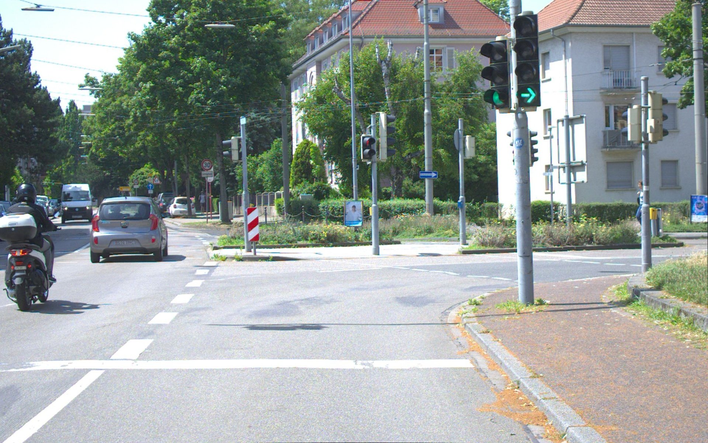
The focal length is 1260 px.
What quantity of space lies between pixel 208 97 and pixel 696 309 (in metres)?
50.8

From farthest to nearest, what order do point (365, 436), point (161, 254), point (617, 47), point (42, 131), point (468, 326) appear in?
point (42, 131) > point (617, 47) > point (161, 254) > point (468, 326) > point (365, 436)

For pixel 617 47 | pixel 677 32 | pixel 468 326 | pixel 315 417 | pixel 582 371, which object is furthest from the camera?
pixel 617 47

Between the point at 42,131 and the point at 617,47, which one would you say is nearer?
the point at 617,47

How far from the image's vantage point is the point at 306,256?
2817cm

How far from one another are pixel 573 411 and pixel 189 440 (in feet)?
8.24

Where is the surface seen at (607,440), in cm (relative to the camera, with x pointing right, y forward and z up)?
(147, 725, -128)

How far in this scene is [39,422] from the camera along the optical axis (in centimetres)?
818

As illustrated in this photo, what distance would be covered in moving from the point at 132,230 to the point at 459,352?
17.0 metres

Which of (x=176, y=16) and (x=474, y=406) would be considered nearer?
(x=474, y=406)

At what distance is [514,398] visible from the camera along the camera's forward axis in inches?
364

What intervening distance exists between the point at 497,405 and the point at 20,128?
228 ft

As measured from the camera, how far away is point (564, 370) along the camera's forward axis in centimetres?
995

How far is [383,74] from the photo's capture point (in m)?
64.2

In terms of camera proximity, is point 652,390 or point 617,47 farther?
point 617,47

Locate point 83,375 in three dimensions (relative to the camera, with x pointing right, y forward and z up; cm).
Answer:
(-218, 1026, -128)

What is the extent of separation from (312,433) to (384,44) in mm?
57396

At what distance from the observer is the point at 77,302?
1735 cm

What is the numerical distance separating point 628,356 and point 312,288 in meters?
9.06

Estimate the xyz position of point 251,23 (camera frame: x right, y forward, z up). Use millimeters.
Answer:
(-5002, 63192, 9600)

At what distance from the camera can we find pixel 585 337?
12.0 metres

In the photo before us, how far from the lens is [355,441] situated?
7.69 meters

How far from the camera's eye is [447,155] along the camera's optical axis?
58.9m
